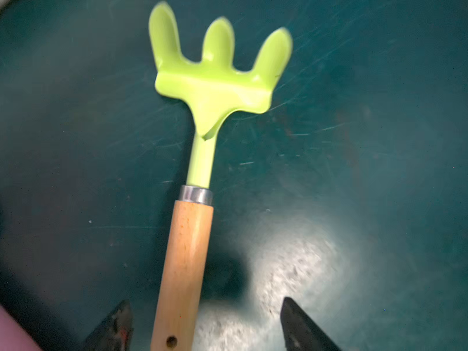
Question: What's the forward offset of the lime-green rake at pixel (213, 91) from the fingertips along the tool axis? (in inches)
Answer: 2.6in

Question: Are the gripper and the lime-green rake at pixel (213, 91) aligned to within 2in? (yes/no)
Answer: no

